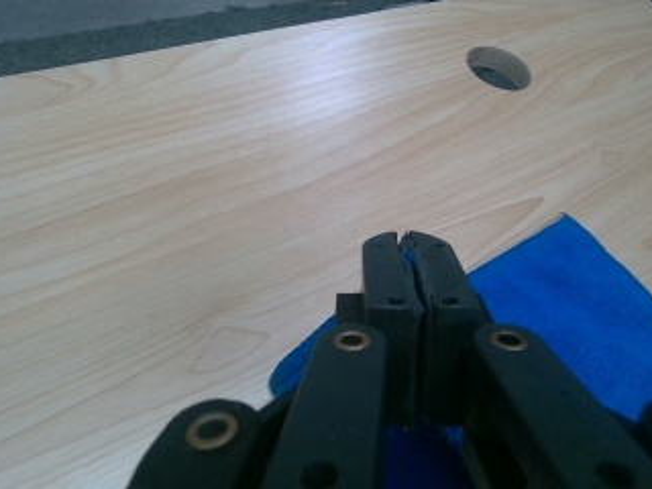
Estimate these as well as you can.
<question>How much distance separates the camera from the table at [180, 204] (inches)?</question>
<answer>8.2 inches.</answer>
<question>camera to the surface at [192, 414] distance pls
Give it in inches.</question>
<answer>2.4 inches.</answer>
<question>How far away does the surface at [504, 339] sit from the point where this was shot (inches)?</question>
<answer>2.9 inches.</answer>
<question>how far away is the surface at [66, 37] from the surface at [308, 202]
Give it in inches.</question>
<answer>47.4 inches.</answer>
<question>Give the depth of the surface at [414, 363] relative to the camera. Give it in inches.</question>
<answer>3.2 inches.</answer>
